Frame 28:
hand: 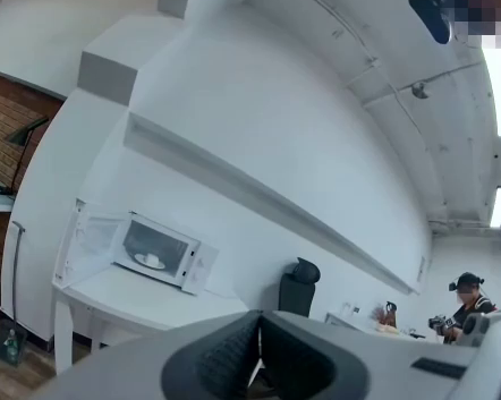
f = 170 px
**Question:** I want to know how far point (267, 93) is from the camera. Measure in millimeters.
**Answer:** Depth: 1173mm.

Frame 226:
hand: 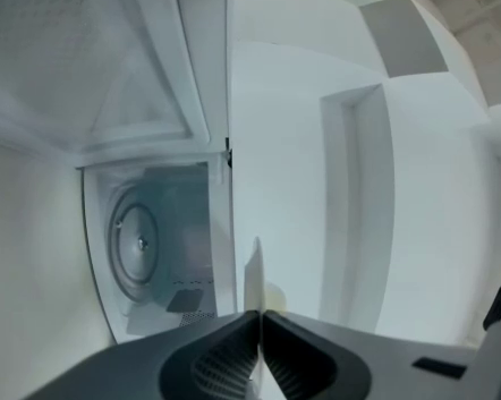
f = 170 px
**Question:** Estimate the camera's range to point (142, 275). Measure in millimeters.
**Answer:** I'd say 312mm.

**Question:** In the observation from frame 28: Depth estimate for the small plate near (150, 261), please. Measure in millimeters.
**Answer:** Depth: 706mm.

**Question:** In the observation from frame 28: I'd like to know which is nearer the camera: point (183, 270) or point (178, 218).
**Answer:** Point (183, 270) is closest.

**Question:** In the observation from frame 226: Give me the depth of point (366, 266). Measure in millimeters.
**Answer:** It's about 505mm away.

